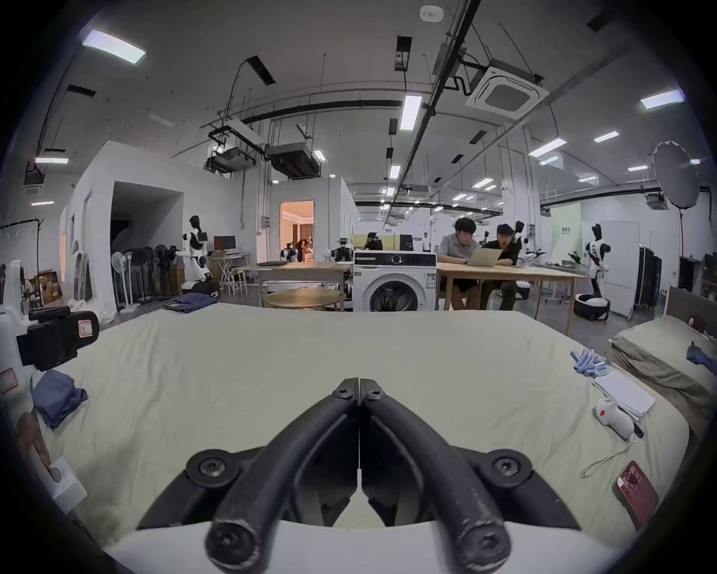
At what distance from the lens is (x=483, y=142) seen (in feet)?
18.793

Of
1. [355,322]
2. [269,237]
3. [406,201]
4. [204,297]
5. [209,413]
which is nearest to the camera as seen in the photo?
[209,413]

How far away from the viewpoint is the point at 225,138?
3739 mm

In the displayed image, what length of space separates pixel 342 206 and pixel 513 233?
5259mm

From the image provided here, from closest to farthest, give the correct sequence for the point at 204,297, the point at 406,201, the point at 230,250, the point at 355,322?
the point at 355,322, the point at 204,297, the point at 230,250, the point at 406,201

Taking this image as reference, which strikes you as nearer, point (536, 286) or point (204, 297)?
point (204, 297)

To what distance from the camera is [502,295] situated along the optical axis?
201.2 centimetres

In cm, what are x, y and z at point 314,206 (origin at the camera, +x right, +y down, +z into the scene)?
(-133.6, -242.2, 603.0)

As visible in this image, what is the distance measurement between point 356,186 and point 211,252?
5.686 meters

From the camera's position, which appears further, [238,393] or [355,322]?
[355,322]

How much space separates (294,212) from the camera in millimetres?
6398

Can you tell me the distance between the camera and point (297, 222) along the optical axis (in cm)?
649.6

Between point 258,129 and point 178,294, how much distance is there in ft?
16.192

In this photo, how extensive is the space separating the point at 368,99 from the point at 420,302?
4241 mm

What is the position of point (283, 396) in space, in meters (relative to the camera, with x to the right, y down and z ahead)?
(-0.152, 0.222, 0.378)

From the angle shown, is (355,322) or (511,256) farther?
(511,256)

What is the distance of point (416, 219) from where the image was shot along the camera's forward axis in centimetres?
762.2

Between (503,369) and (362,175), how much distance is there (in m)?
8.438

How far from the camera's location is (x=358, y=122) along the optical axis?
5488 millimetres

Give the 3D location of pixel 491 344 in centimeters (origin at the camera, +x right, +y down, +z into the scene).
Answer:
(43.9, 19.0, 59.8)

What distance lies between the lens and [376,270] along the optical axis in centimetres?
141.1

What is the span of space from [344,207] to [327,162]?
8.401 ft

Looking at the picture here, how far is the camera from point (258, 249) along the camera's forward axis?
5699 mm
